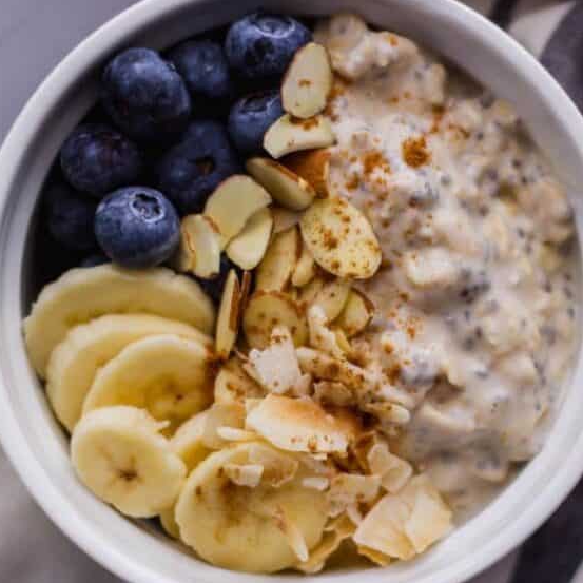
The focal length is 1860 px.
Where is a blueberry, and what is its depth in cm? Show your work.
Pixel: (146, 95)
Edges: (114, 59), (176, 133)
Apparent span = √((176 − 114)² + (133 − 59)²) = 97 px
Actual span ≈ 1.8 cm
Depth = focal length × actual span / apparent span = 1860 × 1.8 / 97 = 34.5 cm
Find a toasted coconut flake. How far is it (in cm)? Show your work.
Pixel: (303, 425)
Edges: (247, 414), (355, 434)
Apparent span = √((355 − 247)² + (434 − 414)²) = 110 px
Actual span ≈ 2.0 cm
Depth = focal length × actual span / apparent span = 1860 × 2.0 / 110 = 33.8 cm
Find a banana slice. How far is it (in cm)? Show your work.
Pixel: (110, 298)
Edges: (25, 319), (200, 290)
Apparent span = √((200 − 25)² + (319 − 290)²) = 177 px
Actual span ≈ 3.4 cm
Depth = focal length × actual span / apparent span = 1860 × 3.4 / 177 = 35.7 cm
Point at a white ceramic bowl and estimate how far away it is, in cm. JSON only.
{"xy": [14, 296], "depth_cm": 35.3}
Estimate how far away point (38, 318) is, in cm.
35.3
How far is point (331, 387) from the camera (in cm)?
34.6
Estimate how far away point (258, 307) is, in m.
0.35
